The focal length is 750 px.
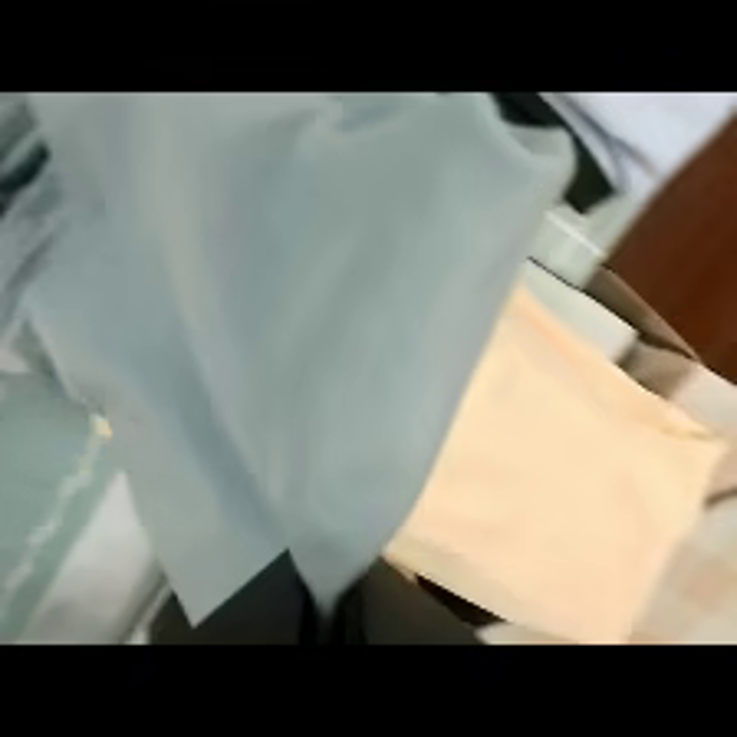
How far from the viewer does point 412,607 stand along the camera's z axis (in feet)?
0.485

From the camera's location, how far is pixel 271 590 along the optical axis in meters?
0.157
